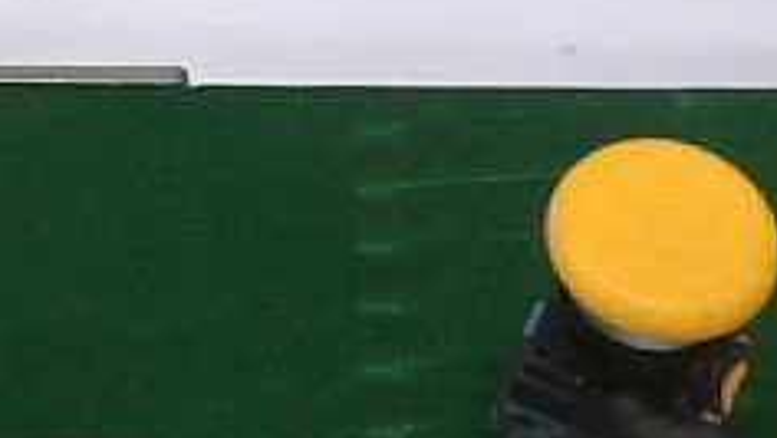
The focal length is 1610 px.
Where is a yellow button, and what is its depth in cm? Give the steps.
Pixel: (663, 238)
Opposite edges: (554, 264), (773, 215)
Size in the image = sqrt((773 - 554)^2 + (264 - 215)^2) = 224 px
Physical size: about 3.9 cm
Depth = focal length * physical size / size in the image = 1610 * 3.9 / 224 = 28.0 cm
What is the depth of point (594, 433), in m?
0.302
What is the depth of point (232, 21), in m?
0.473
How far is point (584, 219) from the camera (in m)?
0.277
